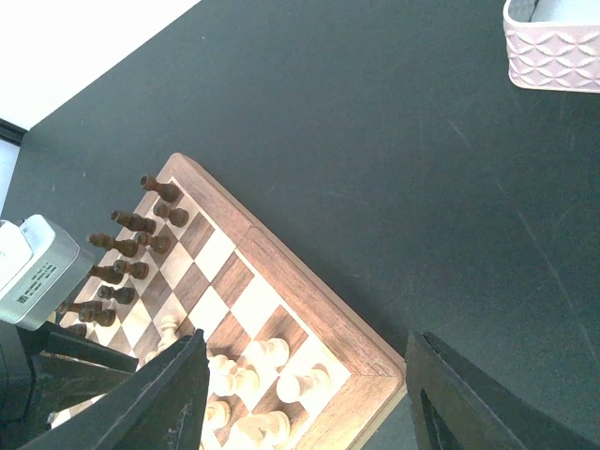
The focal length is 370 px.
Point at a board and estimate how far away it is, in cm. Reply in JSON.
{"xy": [230, 281], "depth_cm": 26.2}
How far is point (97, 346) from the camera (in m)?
0.227
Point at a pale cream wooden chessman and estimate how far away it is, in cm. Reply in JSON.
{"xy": [253, 431], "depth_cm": 18.4}
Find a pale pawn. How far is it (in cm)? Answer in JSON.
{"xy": [292, 386], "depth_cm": 17.8}
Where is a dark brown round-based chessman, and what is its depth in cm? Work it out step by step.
Location: (167, 191)
Edge pixels: (142, 177), (177, 197)
Apparent span = √((177 - 142)² + (197 - 177)²) = 40 px
Real span ≈ 3.3 cm
Depth = focal length · real span / apparent span = 370 · 3.3 / 40 = 30.5 cm
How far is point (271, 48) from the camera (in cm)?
36.0
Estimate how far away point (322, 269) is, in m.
0.253
